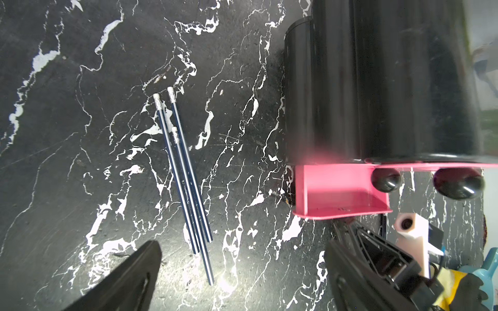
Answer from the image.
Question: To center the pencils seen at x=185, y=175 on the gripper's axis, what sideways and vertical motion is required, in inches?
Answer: left: 2.8, down: 1.2

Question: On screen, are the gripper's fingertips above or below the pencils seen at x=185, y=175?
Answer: below

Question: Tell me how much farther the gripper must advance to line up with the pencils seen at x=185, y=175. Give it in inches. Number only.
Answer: 4.5

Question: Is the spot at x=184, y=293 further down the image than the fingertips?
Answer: yes

